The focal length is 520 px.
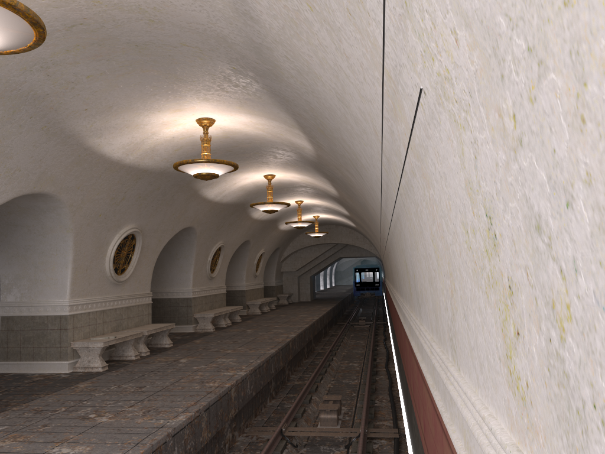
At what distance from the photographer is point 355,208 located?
13540 millimetres

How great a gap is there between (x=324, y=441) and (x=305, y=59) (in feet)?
21.9

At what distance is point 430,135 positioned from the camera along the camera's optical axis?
139cm

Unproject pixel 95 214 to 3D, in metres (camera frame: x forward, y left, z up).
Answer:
(9.20, 3.63, 0.22)

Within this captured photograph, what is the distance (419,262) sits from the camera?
276 centimetres

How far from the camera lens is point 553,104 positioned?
1.79 feet

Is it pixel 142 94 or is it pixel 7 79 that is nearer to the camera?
pixel 7 79

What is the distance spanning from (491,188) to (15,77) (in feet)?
19.6

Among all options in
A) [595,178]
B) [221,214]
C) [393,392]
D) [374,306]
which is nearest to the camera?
[595,178]

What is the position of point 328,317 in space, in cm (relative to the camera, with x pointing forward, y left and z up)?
(2184, -110, -376)

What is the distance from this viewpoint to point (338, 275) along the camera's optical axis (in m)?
64.5

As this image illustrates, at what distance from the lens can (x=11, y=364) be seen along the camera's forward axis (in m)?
9.08

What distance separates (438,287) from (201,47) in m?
4.16

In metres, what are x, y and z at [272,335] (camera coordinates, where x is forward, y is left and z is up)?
(13.49, 0.77, -2.79)

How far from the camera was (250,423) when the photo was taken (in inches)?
359

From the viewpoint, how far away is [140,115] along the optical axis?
7.55 m

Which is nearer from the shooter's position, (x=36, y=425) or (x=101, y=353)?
(x=36, y=425)

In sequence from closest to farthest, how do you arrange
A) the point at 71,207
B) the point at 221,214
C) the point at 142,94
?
the point at 142,94 → the point at 71,207 → the point at 221,214

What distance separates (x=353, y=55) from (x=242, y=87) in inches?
167

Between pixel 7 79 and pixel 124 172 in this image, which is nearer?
pixel 7 79

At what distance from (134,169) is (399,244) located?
20.1ft

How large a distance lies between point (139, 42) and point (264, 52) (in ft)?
5.51

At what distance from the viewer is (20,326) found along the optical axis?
9117 millimetres
